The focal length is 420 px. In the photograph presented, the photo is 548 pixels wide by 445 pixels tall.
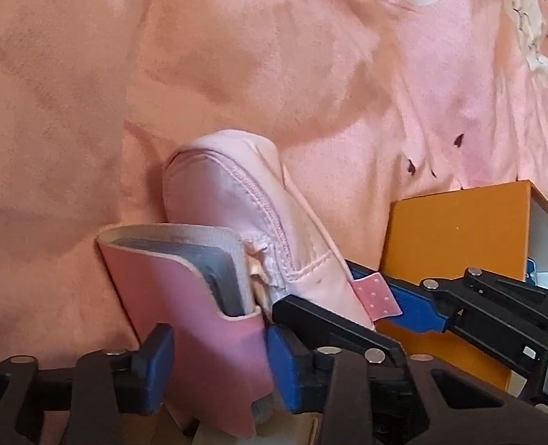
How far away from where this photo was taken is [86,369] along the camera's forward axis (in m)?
0.086

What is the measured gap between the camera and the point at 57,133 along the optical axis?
12.8cm

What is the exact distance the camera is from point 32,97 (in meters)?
0.114

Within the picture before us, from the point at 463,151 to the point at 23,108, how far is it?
0.369 m

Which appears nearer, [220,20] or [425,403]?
[425,403]

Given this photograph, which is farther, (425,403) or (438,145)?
(438,145)

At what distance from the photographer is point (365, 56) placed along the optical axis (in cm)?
27.4

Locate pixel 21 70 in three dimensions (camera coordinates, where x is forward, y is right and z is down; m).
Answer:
(0.108, -0.076, -0.048)

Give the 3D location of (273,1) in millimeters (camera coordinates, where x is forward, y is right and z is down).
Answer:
(224, 3, -129)

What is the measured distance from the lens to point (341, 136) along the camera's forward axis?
0.879 feet

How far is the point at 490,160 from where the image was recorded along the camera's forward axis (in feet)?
1.232

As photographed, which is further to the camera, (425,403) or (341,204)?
(341,204)

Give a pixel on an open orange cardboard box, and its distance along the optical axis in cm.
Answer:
[456, 246], 24.9 cm

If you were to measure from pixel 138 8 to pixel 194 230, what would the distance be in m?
0.095

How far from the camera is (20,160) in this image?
0.116 metres

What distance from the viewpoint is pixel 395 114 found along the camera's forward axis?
311 mm

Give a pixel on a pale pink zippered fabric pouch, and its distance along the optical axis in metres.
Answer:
(243, 207), 0.155 metres

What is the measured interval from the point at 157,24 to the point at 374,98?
0.163 meters
